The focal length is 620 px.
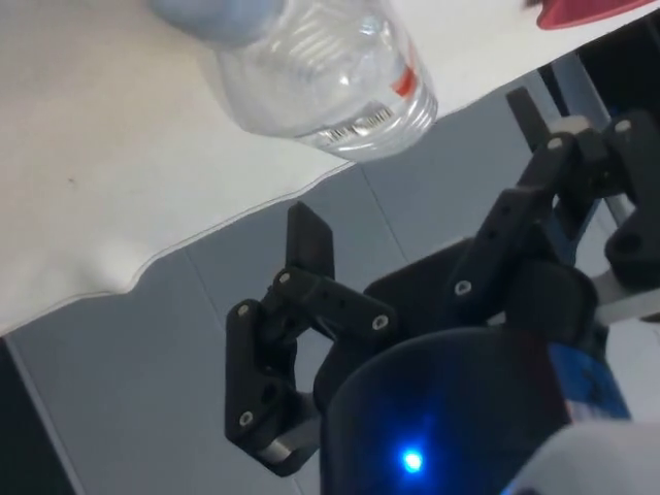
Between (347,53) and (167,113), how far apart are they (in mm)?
141

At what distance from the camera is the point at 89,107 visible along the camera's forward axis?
0.860 ft

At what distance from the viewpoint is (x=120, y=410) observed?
3.792 ft

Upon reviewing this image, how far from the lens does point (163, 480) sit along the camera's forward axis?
114.7 centimetres

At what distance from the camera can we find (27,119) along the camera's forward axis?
0.247 meters

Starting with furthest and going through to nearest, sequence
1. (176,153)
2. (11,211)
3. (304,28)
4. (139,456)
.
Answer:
(139,456) → (176,153) → (11,211) → (304,28)

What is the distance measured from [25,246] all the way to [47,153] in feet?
0.475

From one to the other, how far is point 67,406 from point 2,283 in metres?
0.770

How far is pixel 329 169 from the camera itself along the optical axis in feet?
2.104

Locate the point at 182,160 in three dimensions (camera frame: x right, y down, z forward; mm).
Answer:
(-92, -61, 384)

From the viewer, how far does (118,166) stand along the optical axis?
0.345 meters

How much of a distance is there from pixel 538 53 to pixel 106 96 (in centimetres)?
44.3

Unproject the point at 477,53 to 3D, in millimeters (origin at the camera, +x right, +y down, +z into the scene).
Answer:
(109, -155, 474)

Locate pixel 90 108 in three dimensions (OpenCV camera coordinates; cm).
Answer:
(-10.1, -6.3, 26.4)

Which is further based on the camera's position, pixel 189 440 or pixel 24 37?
pixel 189 440

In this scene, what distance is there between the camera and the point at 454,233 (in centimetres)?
115.2

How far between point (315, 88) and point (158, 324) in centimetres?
103.6

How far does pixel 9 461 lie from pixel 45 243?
2.603ft

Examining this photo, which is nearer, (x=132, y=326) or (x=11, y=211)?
(x=11, y=211)

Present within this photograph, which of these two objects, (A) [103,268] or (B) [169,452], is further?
(B) [169,452]

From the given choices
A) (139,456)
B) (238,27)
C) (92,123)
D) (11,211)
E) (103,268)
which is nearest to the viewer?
(238,27)

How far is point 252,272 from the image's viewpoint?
1.174 meters

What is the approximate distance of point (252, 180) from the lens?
1.727 ft
